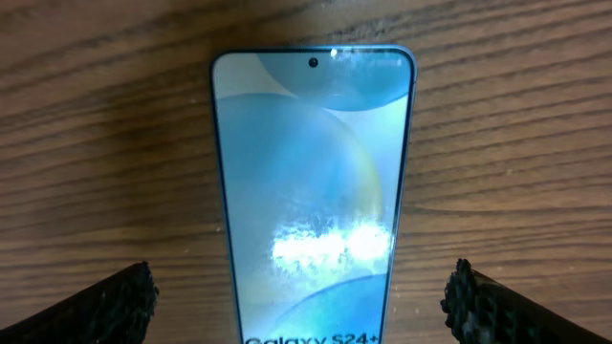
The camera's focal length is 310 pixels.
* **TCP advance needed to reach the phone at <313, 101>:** 0.043 m
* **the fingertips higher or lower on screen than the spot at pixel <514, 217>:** lower
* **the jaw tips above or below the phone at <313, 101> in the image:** below
